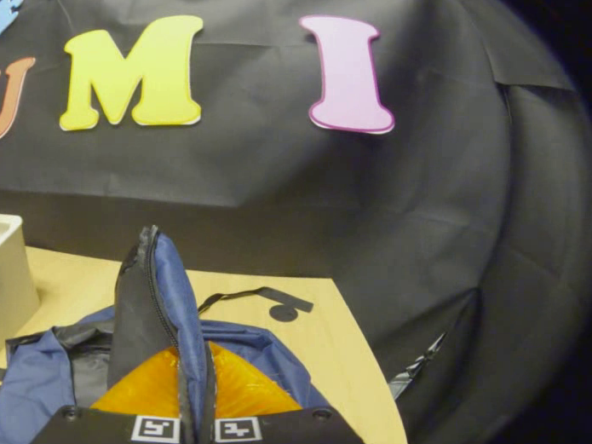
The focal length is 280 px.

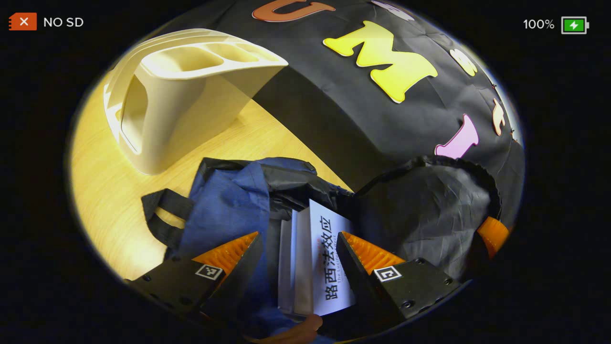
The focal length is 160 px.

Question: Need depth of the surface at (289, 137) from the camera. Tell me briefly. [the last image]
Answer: Approximately 44.9cm.

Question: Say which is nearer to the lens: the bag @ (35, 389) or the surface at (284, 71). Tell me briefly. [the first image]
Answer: The bag @ (35, 389) is closer to the camera.

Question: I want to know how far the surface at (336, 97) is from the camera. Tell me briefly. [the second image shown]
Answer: Close to 39.0cm.

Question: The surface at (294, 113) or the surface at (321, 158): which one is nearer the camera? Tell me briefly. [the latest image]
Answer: Going with the surface at (294, 113).

